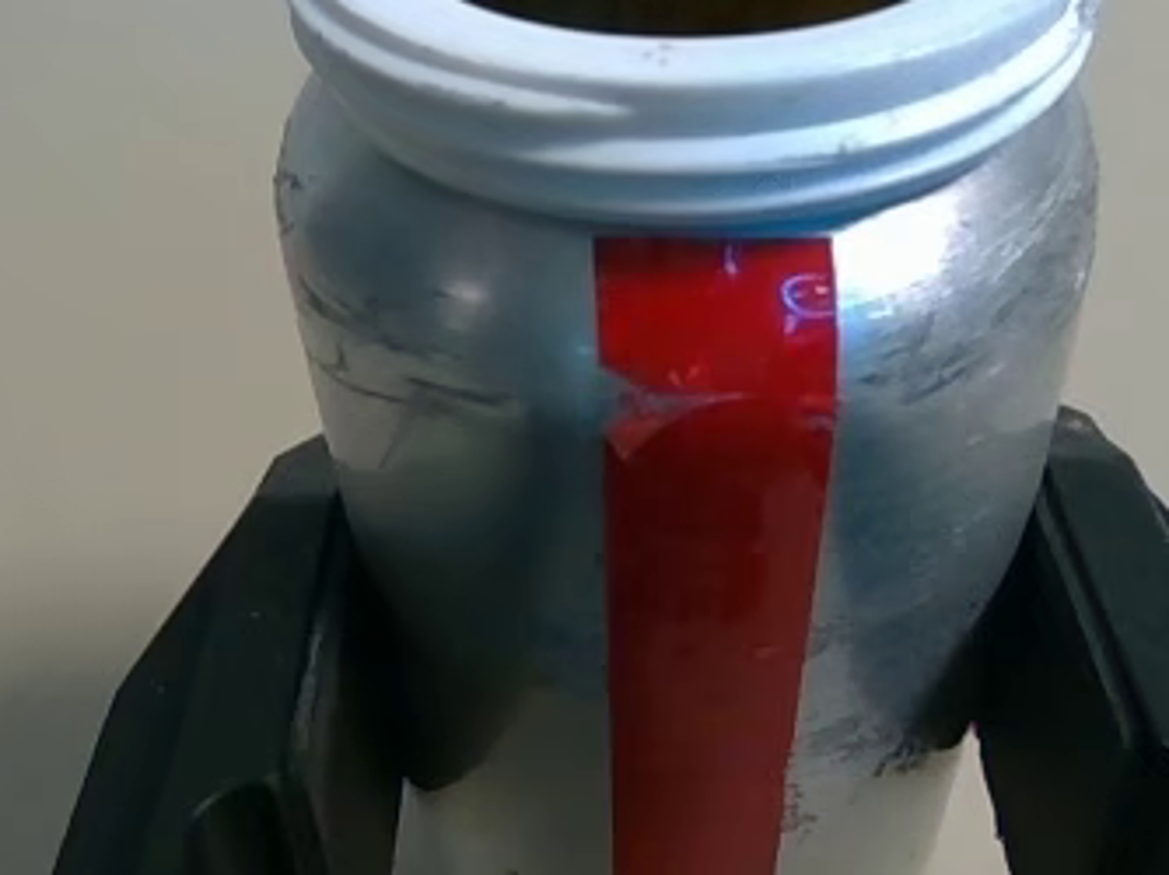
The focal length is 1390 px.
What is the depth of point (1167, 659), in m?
0.082
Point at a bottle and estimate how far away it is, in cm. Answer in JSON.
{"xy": [687, 369], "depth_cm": 7.1}
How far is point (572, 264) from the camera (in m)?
0.071
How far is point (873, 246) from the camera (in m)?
0.071
